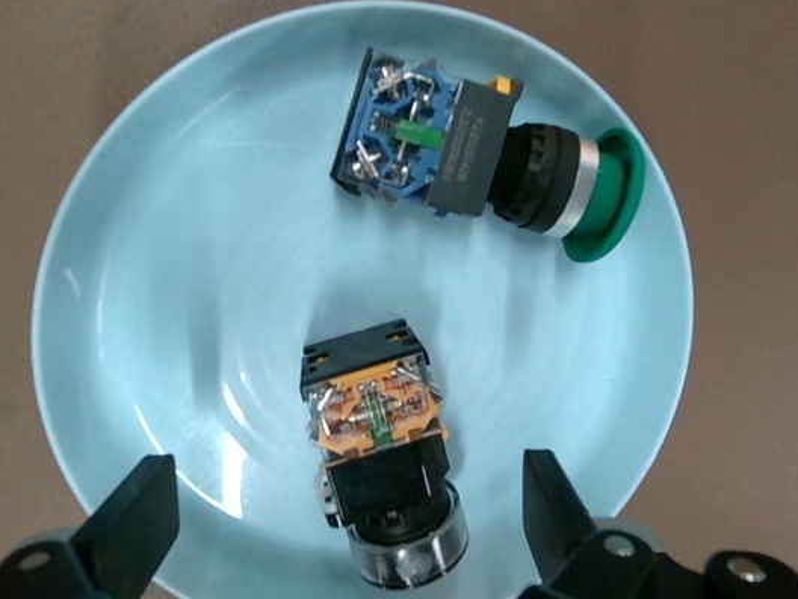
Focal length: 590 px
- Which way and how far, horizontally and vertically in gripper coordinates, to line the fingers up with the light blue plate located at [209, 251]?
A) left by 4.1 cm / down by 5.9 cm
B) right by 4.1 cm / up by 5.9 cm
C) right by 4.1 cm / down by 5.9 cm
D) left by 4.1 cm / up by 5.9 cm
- D
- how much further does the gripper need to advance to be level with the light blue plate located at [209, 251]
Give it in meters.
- 0.008 m
